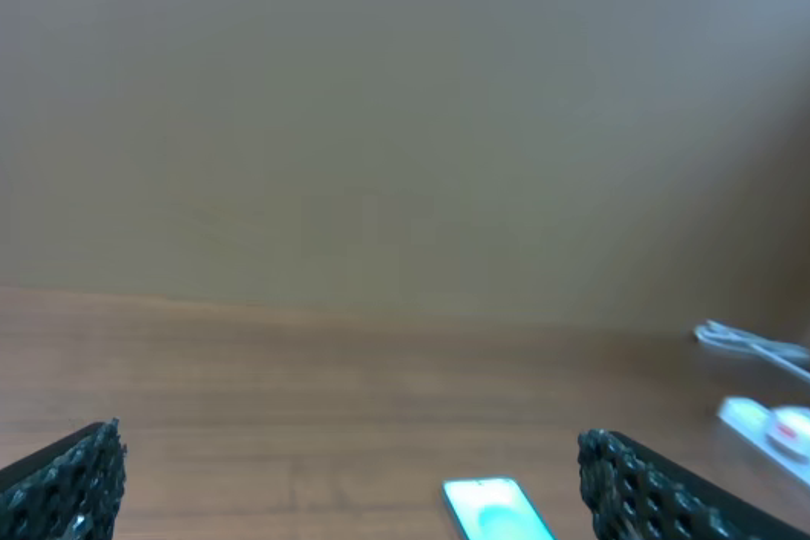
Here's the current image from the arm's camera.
> In the gripper's own coordinates, how far up or down is the phone from its approach axis? Round it. Use a full sentence.
To line the gripper up with the phone in its own frame, it must move 26 centimetres down.
> With 40 centimetres more along my pointing direction, would I still be short of the phone? Reply YES or NO.
NO
> In the photo, does the phone appear to the left of the hand? Reply YES or NO.
NO
